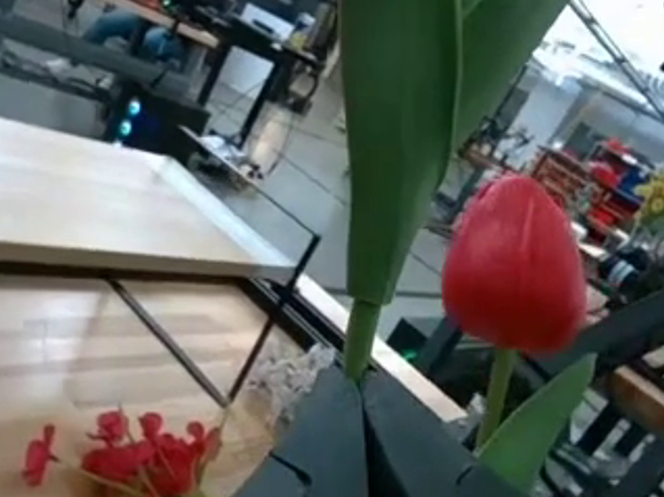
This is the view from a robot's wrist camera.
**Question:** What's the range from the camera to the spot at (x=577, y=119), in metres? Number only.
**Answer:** 4.166

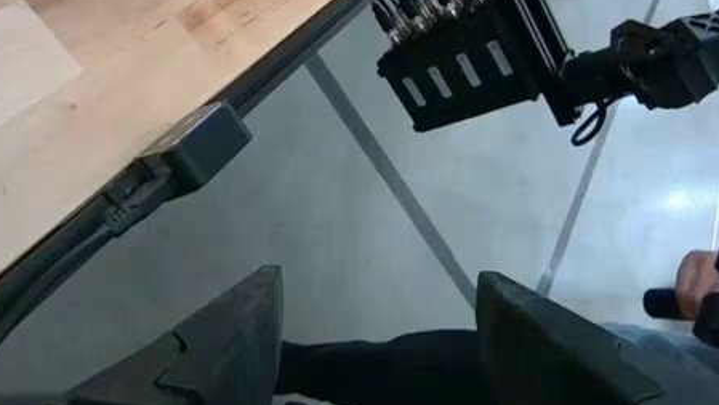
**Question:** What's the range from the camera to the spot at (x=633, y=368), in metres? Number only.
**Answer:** 0.067

